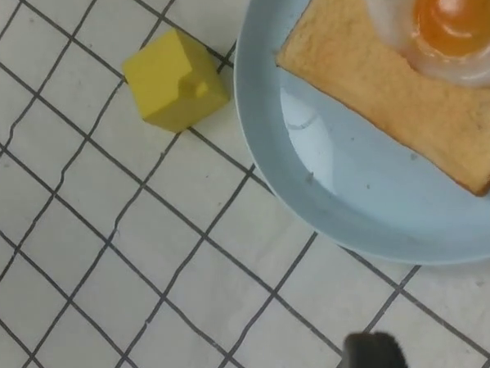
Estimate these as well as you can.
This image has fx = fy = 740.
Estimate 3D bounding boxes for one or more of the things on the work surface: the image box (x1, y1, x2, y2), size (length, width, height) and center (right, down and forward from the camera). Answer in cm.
1. yellow cube: [123, 29, 229, 133]; [4.0, 3.8, 3.5]; [-3.2, -5.1, 38.5] cm

